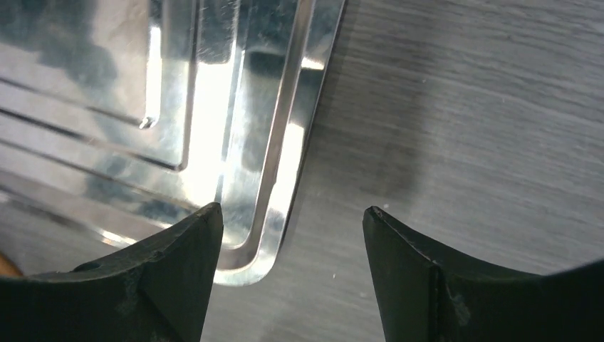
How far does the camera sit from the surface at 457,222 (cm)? 15.6
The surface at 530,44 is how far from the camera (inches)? 4.7
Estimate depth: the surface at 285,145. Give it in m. 0.157
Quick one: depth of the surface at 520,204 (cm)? 14.5
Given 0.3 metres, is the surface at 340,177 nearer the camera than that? yes
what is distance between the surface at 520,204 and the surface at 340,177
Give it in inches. 3.4
